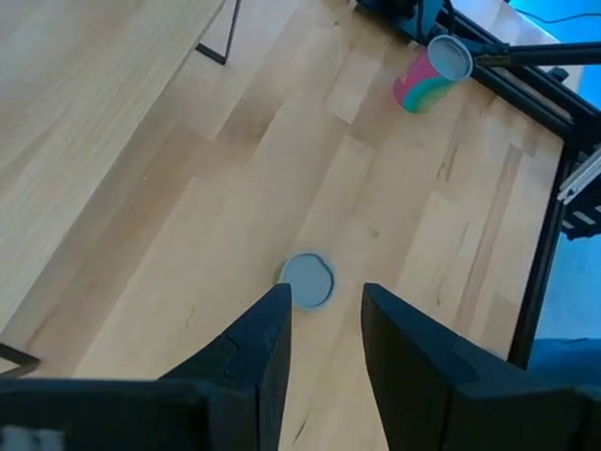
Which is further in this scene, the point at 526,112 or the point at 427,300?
the point at 526,112

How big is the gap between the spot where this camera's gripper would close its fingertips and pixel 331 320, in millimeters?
386

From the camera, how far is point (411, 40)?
24.41 inches

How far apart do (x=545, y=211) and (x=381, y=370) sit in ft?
2.133

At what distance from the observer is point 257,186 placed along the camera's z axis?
19.33 inches

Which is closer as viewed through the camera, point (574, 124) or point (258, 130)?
point (258, 130)

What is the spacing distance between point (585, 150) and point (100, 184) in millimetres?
713

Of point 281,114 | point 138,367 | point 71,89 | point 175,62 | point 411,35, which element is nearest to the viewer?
point 71,89

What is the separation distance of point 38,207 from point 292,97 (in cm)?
34.7

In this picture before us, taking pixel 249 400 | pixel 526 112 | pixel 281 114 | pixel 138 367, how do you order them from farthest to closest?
pixel 526 112 → pixel 281 114 → pixel 138 367 → pixel 249 400

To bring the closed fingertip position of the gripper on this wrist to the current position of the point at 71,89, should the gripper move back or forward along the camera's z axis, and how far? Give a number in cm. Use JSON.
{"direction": "forward", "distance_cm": 19.4}

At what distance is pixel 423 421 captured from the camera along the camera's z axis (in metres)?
0.068

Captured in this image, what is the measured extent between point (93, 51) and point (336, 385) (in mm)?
412

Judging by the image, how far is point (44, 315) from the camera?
391mm

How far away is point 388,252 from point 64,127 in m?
0.387

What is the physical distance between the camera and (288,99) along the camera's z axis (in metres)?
0.532

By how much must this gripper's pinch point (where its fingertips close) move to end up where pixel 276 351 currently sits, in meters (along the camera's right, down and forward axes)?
(-0.011, 0.002, -0.040)

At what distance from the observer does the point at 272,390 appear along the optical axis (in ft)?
0.230

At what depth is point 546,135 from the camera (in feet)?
2.184

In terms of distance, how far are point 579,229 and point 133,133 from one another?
2.862ft

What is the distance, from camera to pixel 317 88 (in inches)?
21.63

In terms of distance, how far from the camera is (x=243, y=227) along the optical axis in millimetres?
475

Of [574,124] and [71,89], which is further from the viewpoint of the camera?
[574,124]

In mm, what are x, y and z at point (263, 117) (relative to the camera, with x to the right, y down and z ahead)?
(-47, -137, 515)

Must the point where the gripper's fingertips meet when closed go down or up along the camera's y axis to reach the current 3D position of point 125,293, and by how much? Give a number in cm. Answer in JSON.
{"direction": "down", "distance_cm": 5.2}

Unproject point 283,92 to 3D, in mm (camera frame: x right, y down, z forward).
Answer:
(-23, -174, 531)

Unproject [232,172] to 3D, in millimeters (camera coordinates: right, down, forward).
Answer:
(-82, -64, 485)
